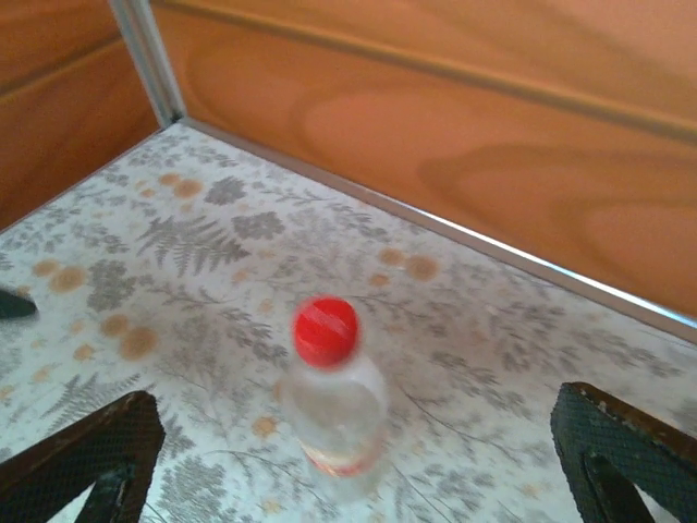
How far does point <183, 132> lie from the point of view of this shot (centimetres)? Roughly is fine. 71 cm.
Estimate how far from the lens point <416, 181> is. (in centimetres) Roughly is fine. 57 cm.
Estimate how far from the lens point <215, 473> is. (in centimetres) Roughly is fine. 37 cm.
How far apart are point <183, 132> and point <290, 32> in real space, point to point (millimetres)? 278 mm.
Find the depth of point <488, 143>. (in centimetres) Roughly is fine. 48 cm.
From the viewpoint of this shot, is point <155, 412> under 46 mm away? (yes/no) No.
